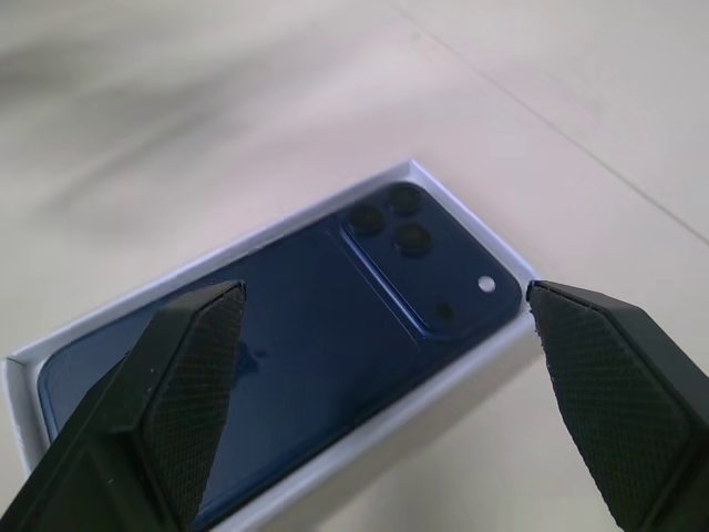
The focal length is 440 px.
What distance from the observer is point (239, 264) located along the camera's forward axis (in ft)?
0.599

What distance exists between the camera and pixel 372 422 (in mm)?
147

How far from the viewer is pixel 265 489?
0.137 meters

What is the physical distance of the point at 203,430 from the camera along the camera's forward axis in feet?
0.238

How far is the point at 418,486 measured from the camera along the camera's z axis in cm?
13.4

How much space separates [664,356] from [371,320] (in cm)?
10.9

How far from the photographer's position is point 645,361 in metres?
0.064

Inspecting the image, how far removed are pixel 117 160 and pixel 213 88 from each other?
0.072m

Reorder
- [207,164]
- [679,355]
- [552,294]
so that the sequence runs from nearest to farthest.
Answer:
[679,355] → [552,294] → [207,164]

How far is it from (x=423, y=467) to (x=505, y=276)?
0.082 meters

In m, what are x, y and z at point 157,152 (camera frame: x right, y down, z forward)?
(-0.102, -0.060, 0.231)

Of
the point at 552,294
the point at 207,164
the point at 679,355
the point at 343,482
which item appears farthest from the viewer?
the point at 207,164

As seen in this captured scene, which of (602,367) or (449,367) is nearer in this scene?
(602,367)

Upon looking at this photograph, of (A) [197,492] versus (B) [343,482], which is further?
(B) [343,482]

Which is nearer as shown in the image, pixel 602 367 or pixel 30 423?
pixel 602 367

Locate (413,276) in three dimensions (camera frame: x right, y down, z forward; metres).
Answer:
(0.026, 0.005, 0.177)

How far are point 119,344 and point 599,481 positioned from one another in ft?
0.466

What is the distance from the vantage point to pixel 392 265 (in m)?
0.180

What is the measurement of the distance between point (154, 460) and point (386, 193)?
163 mm

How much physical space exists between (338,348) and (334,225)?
0.059m

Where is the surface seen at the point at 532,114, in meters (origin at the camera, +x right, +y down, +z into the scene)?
(0.100, -0.082, 0.237)

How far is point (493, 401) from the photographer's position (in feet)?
0.482

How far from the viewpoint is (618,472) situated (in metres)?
0.068
